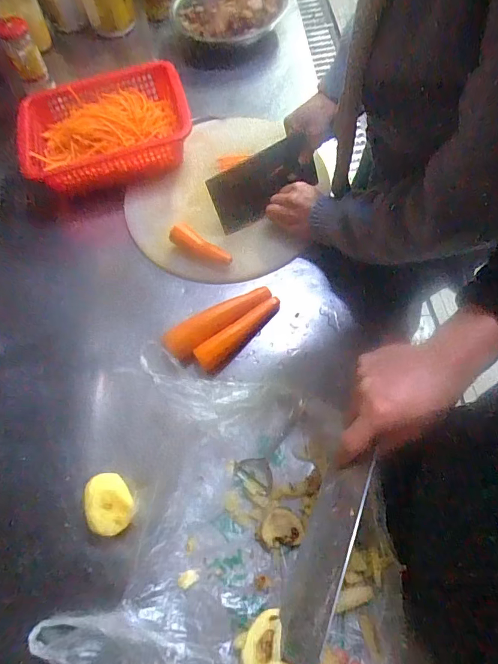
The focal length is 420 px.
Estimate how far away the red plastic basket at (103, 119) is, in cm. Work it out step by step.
Edges: (17, 155), (191, 112)
Actual span ≈ 31.7 cm
Apparent span = √((191 − 17)² + (155 − 112)²) = 179 px
Depth = focal length × actual span / apparent span = 420 × 31.7 / 179 = 74.4 cm
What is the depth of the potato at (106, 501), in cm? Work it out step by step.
Edges: (109, 472), (109, 537)
Actual span ≈ 8.4 cm
Apparent span = 537 − 472 = 65 px
Depth = focal length × actual span / apparent span = 420 × 8.4 / 65 = 54.3 cm
